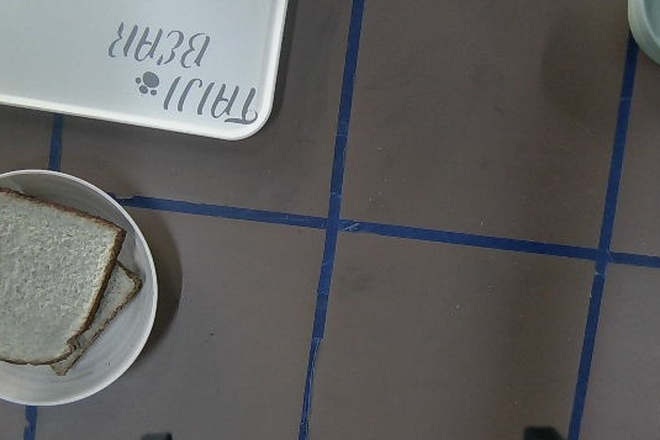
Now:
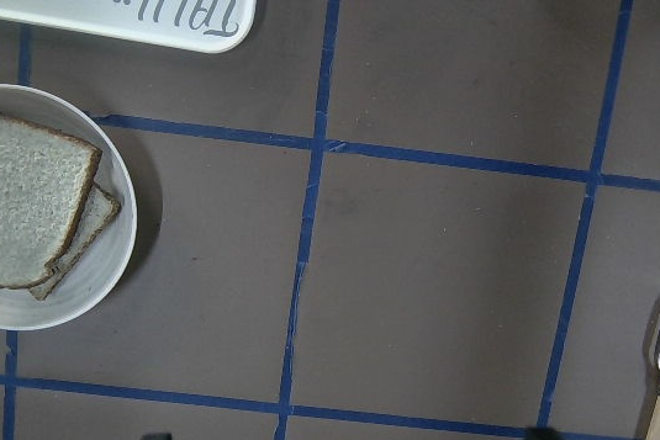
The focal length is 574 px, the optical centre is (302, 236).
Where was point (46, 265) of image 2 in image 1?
[68, 341]
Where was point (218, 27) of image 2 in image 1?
[239, 116]
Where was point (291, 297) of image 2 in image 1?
[306, 373]
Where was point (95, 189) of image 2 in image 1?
[118, 267]
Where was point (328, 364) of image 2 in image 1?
out of view
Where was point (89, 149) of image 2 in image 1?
[114, 230]
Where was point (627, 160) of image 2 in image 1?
[635, 239]
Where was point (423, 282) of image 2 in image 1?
[437, 359]
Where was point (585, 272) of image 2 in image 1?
[599, 349]
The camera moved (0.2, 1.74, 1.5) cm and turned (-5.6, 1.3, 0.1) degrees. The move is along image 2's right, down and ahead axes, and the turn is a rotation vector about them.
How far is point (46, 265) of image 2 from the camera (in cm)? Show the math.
Match in image 1: (68, 341)
Lens distortion: small
Without the rotation = (68, 341) rotated by (5.6, -1.3, -0.1) degrees = (56, 285)
Shift in y = 285 - 265 = 20 px
Pixels from centre = 285 - 236 = 49 px
Depth = (focal length * move down - pixels from centre * move ahead) / shift = (574 * 1.74 - 49 * 1.5) / 20 = (998.76 - 73.5) / 20 = 925.26 / 20 = 46.3 cm
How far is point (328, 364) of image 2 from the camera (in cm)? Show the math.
Match in image 1: out of view, so can't triangulate
Depth ≈ 51.4 cm
